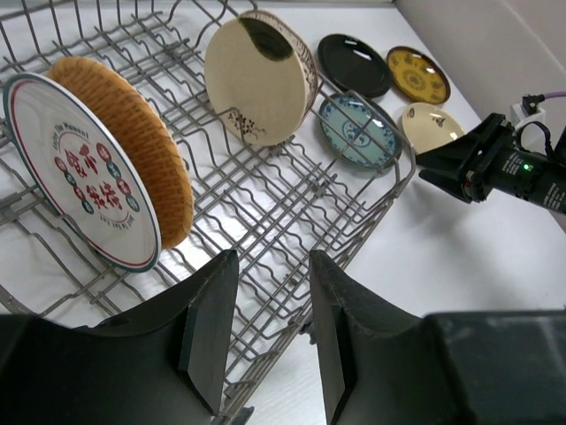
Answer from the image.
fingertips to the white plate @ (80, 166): 0.224m.
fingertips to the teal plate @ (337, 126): 0.437m.
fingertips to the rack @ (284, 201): 0.306m.
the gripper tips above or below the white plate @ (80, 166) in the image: Below.
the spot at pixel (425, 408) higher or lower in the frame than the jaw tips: Lower.
